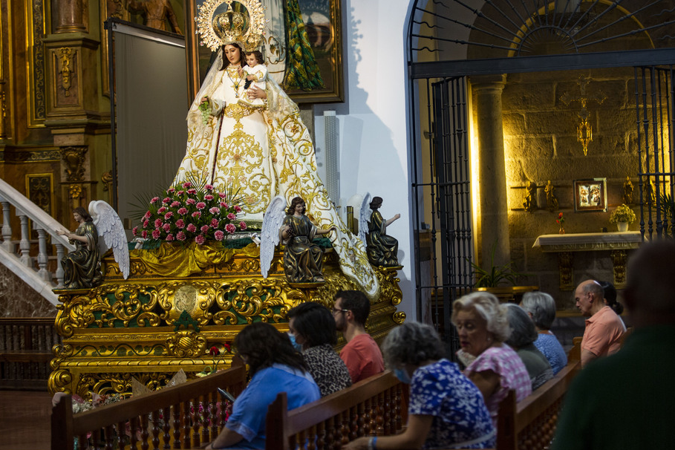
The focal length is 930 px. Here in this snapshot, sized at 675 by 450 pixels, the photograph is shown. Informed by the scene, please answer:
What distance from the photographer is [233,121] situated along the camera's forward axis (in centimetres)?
841

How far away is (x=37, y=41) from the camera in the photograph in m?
12.8

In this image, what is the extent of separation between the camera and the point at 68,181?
491 inches

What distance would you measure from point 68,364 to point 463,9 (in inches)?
332

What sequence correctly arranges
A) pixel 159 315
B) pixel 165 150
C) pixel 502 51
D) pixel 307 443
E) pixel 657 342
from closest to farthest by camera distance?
pixel 657 342, pixel 307 443, pixel 159 315, pixel 165 150, pixel 502 51

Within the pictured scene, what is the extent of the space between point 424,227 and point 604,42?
5.63 metres

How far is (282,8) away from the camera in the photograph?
9.76 meters

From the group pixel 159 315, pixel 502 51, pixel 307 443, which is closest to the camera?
pixel 307 443

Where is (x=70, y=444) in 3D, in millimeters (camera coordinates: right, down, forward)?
(-1138, 937, 4002)

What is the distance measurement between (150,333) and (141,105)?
455 centimetres

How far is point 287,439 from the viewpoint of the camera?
3635 mm

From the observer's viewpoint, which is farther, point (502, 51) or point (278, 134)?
point (502, 51)

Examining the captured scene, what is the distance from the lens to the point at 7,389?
9.08 meters

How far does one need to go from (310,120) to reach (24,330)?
362 cm

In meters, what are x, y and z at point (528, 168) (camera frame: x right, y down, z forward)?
(2.97, -0.88, 14.45)

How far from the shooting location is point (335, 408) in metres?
4.23

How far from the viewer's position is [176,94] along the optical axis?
39.2ft

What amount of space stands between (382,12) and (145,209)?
366 centimetres

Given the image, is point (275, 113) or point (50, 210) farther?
point (50, 210)

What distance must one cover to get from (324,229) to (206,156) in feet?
4.32

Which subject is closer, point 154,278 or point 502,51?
point 154,278

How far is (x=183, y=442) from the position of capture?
535cm

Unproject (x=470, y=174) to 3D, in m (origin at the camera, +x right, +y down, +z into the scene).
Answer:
(2.01, -0.77, 14.06)
